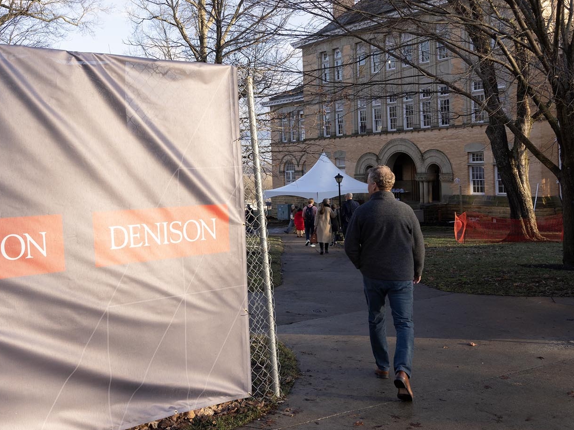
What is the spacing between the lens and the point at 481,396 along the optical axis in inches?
207

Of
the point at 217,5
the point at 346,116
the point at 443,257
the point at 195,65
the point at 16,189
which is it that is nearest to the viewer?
the point at 16,189

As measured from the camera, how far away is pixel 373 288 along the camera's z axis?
5551 millimetres

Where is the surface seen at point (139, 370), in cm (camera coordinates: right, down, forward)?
(-97, 103, 425)

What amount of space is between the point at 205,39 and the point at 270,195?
1385 centimetres

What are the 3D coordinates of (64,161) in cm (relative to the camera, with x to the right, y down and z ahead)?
(-137, -33, 392)

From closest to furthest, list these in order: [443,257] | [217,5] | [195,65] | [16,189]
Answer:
1. [16,189]
2. [195,65]
3. [443,257]
4. [217,5]

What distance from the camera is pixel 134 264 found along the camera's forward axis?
4211 millimetres

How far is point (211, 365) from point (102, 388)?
847mm

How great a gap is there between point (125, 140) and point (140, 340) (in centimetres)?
132

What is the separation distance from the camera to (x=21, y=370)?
3712 millimetres

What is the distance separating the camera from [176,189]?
4478 millimetres

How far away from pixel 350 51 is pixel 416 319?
1162 inches

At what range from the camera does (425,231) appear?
31.8 metres

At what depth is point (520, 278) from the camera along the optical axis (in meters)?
11.3

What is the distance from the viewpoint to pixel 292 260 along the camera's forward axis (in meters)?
17.3

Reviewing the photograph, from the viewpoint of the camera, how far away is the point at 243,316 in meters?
4.85

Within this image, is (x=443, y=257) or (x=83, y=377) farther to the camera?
(x=443, y=257)

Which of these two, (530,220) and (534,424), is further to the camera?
(530,220)

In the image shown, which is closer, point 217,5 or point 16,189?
point 16,189

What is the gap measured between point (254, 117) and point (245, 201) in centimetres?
66

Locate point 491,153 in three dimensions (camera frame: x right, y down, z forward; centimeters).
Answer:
(1202, -361, 3935)

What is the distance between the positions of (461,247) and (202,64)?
15945mm
